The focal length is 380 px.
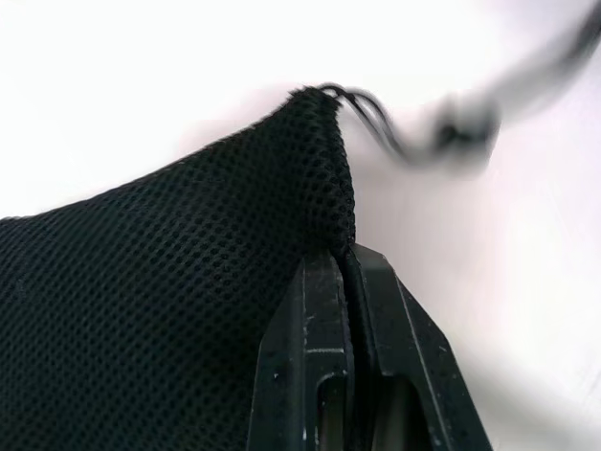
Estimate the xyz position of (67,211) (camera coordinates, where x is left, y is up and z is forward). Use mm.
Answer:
(88, 5, 142)

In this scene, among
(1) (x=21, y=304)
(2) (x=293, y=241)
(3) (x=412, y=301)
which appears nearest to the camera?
(3) (x=412, y=301)

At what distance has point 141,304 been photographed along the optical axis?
0.12 metres

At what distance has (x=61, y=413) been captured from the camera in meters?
0.12

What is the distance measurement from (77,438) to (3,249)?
0.08 m

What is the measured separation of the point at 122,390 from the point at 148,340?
0.063 ft

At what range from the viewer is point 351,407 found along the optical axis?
0.06m

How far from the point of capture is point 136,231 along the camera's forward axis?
12.1cm

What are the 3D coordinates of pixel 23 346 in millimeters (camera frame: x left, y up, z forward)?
(99, -43, 133)

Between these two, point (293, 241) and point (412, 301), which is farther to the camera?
point (293, 241)

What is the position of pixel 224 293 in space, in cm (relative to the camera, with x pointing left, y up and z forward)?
(2.1, -1.9, 10.6)

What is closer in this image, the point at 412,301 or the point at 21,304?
the point at 412,301

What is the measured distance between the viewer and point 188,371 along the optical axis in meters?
0.11

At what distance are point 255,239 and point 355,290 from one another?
4.3 centimetres

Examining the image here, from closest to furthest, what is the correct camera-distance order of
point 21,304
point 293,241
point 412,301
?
point 412,301 → point 293,241 → point 21,304

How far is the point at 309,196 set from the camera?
9.1cm

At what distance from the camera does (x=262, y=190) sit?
0.11 m

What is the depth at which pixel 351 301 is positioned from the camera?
0.07 m

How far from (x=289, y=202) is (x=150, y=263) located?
0.05 m

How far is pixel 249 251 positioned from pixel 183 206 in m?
0.03

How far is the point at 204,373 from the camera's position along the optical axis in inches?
4.18

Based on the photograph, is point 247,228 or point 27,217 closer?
point 247,228

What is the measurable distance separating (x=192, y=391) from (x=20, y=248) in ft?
0.30
